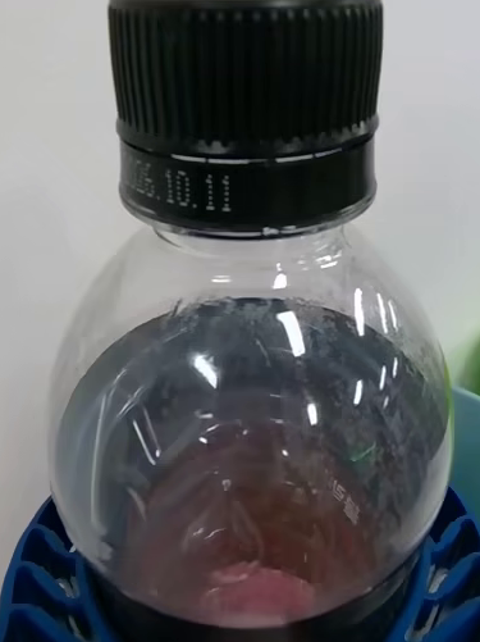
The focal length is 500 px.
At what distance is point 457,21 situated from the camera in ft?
0.931

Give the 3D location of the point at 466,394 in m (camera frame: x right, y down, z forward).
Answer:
(0.167, 0.054, 0.367)

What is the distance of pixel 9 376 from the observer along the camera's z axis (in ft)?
0.785

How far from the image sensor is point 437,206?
347 mm

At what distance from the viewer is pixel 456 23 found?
0.284 m

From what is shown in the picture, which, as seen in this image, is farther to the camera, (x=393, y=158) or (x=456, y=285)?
(x=456, y=285)

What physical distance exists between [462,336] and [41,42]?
1.295 feet

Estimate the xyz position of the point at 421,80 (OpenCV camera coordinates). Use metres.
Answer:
(0.109, -0.144, 0.290)

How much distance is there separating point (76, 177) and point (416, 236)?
237 millimetres

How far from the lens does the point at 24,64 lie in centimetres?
18.9

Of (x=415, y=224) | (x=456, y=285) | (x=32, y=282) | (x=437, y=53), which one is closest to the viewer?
(x=32, y=282)

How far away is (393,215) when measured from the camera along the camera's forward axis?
328 millimetres

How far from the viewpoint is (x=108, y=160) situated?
219 millimetres

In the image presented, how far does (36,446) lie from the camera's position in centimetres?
26.3

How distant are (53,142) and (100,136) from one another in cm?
2.0

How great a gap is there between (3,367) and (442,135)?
0.292 metres

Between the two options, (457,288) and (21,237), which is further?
(457,288)
